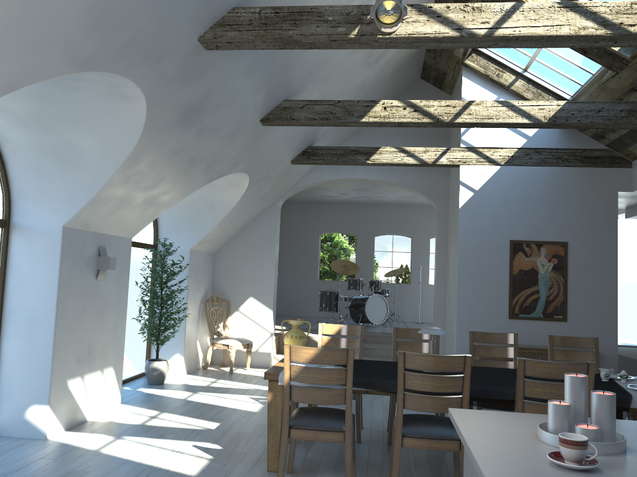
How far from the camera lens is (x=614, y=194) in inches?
285

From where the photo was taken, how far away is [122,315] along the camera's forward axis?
234 inches

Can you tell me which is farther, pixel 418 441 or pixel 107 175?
pixel 107 175

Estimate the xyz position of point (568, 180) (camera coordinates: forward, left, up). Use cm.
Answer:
(733, -333, 77)

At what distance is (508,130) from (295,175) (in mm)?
3174

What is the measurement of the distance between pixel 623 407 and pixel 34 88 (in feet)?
15.4

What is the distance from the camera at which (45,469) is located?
156 inches

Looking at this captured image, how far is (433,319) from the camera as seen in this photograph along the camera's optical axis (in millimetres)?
8765

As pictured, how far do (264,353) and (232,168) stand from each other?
3613 millimetres

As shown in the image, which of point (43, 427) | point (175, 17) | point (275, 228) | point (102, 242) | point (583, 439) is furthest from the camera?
point (275, 228)

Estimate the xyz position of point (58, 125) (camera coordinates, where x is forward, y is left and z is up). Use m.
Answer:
(4.43, 2.09, 0.91)

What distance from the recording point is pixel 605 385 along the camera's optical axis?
4.14 metres

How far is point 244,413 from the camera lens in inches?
229

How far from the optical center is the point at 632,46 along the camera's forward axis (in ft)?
12.2

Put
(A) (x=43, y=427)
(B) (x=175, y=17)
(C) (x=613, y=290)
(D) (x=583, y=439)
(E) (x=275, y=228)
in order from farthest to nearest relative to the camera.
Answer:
(E) (x=275, y=228) > (C) (x=613, y=290) > (A) (x=43, y=427) > (B) (x=175, y=17) > (D) (x=583, y=439)

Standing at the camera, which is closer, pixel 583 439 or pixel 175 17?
pixel 583 439

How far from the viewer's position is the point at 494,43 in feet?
12.3

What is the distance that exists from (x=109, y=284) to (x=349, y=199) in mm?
8437

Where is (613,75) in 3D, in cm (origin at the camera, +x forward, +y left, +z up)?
(576, -308, 170)

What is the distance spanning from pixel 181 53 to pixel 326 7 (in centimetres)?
106

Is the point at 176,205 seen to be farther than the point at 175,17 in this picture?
Yes

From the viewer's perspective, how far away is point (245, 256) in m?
9.06

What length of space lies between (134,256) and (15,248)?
8.28 ft
